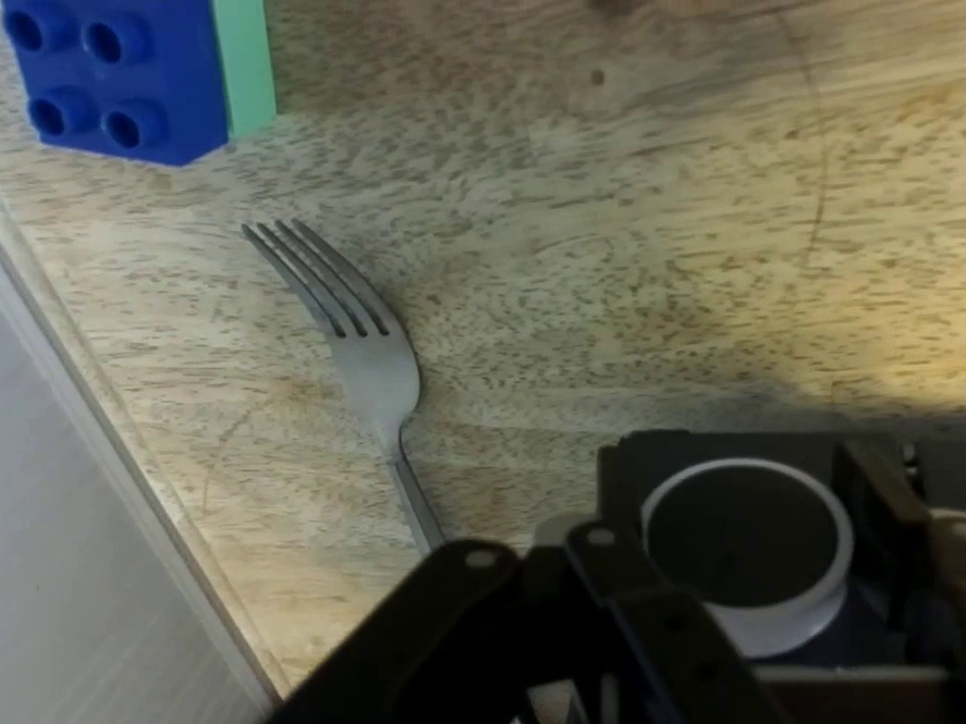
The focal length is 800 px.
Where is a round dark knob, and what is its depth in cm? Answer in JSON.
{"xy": [740, 535], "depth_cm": 15.8}
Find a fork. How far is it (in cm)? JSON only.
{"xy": [377, 376], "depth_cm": 24.4}
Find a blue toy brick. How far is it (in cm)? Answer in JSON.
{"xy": [121, 81], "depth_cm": 15.9}
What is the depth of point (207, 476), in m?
0.289
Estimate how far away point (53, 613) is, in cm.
141.2
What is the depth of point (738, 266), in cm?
20.3
